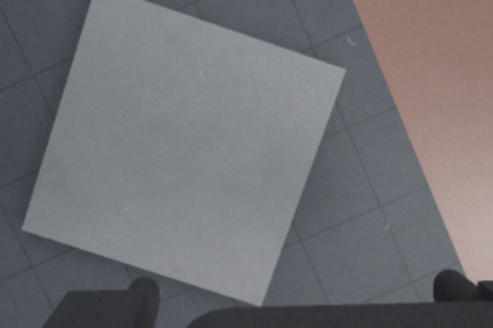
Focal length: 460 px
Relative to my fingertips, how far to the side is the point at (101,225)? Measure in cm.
left 6.7 cm
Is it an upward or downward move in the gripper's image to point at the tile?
up
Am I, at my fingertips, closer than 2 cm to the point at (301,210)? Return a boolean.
false
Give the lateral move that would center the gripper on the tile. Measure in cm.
left 3.7 cm
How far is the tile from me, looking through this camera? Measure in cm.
~16.8 cm
